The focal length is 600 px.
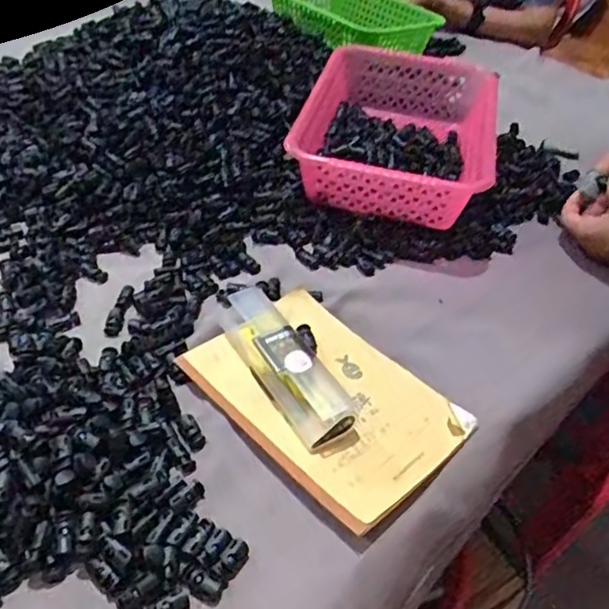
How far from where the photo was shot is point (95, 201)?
2.084 ft

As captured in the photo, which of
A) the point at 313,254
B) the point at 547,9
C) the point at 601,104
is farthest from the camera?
the point at 547,9

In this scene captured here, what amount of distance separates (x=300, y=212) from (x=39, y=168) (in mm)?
296

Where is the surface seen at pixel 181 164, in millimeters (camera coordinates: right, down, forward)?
(-136, -156, 666)

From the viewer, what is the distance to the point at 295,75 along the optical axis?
0.770m

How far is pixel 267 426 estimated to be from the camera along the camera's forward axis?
0.459 metres

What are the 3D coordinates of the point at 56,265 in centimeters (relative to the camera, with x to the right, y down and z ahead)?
(-23.9, -3.8, 57.7)

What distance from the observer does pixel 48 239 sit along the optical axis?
60.3cm

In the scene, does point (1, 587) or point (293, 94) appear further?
point (293, 94)

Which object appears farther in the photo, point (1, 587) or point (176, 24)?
point (176, 24)

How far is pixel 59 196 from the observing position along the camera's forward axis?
63.1 centimetres

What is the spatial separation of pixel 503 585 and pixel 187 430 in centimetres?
39.4

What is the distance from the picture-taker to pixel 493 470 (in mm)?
480

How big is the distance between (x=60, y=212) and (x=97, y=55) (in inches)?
11.68

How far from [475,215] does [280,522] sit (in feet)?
1.298

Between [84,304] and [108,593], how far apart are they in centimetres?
26.9

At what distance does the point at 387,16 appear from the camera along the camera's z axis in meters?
1.096

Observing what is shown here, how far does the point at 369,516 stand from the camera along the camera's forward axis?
409 mm

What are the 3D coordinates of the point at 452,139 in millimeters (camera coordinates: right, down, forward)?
(195, -217, 787)

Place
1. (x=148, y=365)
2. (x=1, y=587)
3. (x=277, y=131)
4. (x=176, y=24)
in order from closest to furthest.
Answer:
(x=1, y=587)
(x=148, y=365)
(x=277, y=131)
(x=176, y=24)

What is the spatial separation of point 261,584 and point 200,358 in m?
0.192

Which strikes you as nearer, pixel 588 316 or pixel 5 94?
pixel 588 316

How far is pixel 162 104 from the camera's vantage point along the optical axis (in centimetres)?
69.3
